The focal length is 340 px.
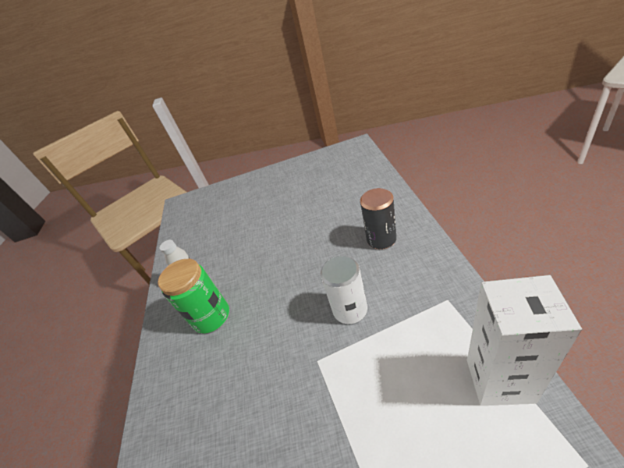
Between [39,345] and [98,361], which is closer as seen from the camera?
[98,361]

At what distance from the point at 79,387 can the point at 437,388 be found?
69.28 inches

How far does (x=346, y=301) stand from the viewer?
57.3 centimetres

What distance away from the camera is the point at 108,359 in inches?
66.34

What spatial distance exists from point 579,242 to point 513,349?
5.080ft

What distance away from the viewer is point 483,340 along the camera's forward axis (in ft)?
1.379

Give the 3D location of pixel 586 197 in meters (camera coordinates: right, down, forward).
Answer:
(1.391, -0.183, 1.723)

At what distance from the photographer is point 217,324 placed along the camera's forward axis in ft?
2.212

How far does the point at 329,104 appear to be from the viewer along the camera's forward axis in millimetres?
2377

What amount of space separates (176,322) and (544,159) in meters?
2.174

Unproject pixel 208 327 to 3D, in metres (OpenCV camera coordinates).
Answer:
(-0.202, 0.183, 0.667)

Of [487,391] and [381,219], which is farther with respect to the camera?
[381,219]

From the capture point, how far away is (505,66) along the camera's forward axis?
7.779ft

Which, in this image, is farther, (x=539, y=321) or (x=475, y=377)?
(x=475, y=377)

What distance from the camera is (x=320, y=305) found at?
0.671 meters

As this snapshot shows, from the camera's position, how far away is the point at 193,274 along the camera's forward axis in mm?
605

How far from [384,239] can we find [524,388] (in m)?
0.353
